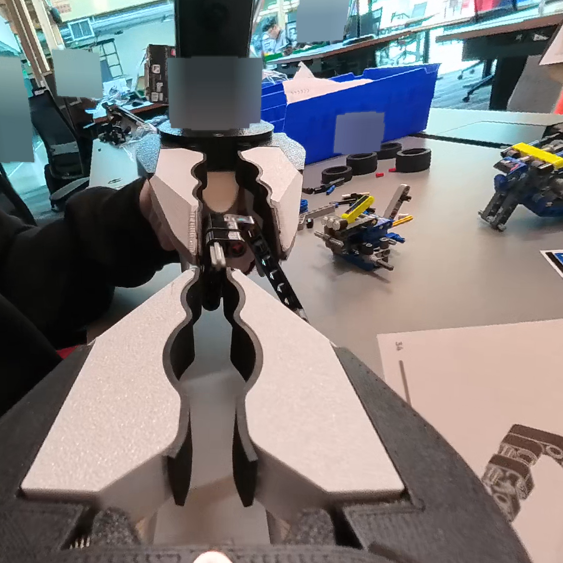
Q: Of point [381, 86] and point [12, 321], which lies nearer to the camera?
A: point [12, 321]
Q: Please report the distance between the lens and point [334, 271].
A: 371 millimetres
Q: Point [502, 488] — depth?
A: 139 millimetres
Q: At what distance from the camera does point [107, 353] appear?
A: 85 millimetres
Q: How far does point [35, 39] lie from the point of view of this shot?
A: 4237 millimetres
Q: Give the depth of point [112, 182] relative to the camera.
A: 857 millimetres
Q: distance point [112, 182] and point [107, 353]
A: 884 millimetres
